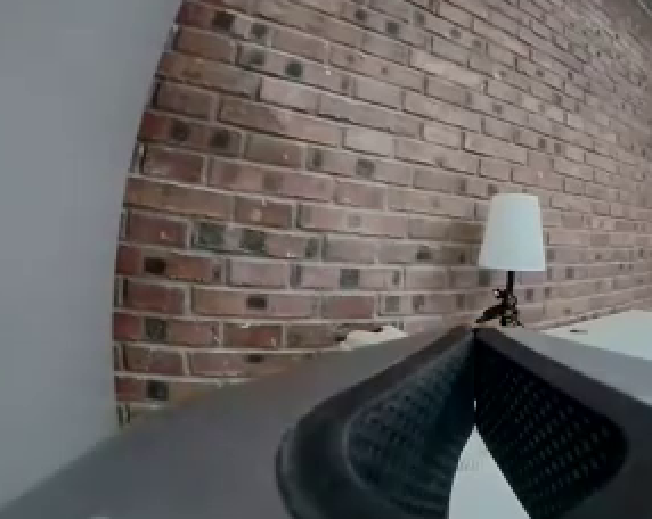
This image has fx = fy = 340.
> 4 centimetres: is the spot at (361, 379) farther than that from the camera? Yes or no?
yes
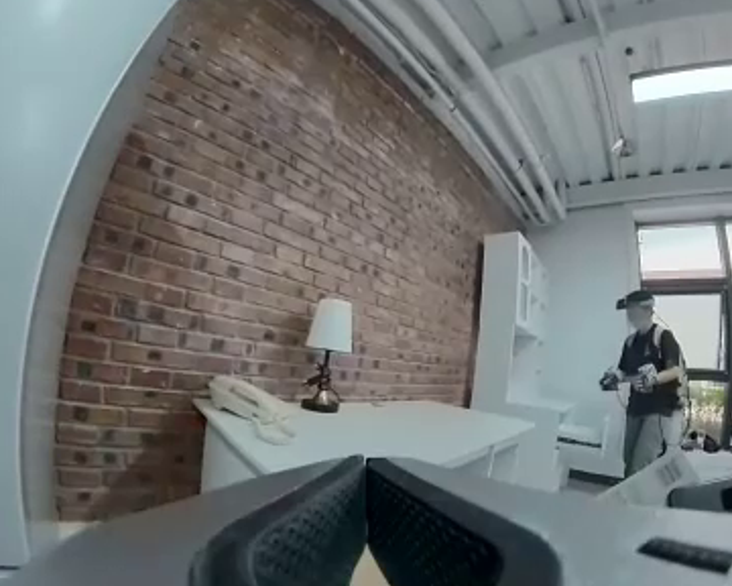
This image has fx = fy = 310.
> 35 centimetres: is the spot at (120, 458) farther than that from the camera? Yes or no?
yes
